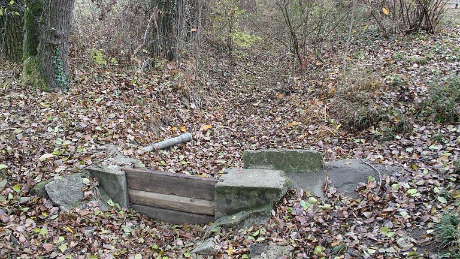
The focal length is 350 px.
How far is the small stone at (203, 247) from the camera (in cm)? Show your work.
Opposite edges: (194, 253), (213, 238)
Real span ≈ 29.3 cm
Span in the image = √((213 - 194)² + (253 - 238)²) = 24 px
Depth = focal length · real span / span in the image = 350 · 29.3 / 24 = 427.3 cm
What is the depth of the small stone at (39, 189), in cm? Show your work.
Opposite edges: (51, 179), (47, 198)
Real span ≈ 26.6 cm
Span in the image = √((51 - 47)² + (198 - 179)²) = 19 px
Depth = focal length · real span / span in the image = 350 · 26.6 / 19 = 490.0 cm
